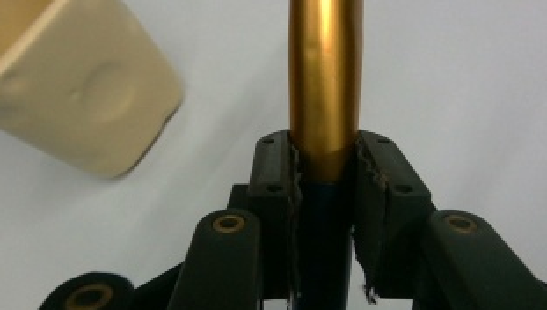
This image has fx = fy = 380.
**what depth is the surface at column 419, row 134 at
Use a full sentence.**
The surface at column 419, row 134 appears at a camera distance of 22.5 cm.

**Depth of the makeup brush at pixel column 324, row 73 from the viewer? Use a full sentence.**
The makeup brush at pixel column 324, row 73 sits 8.3 cm from the camera.

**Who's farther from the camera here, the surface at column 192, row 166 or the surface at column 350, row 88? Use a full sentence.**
Between the surface at column 192, row 166 and the surface at column 350, row 88, the greater distance from the camera belongs to the surface at column 192, row 166.

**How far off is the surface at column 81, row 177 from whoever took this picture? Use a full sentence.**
From the viewpoint of this photo, the surface at column 81, row 177 is 25.7 cm away.

